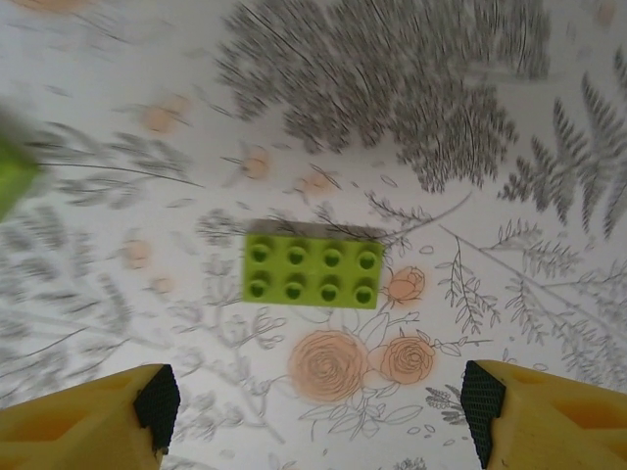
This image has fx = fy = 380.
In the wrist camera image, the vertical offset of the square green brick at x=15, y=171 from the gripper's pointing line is 30 millimetres up.
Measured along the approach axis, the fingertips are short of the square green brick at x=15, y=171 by 82 millimetres.
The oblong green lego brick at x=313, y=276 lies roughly 83 millimetres from the fingertips.
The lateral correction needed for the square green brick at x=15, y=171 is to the left.
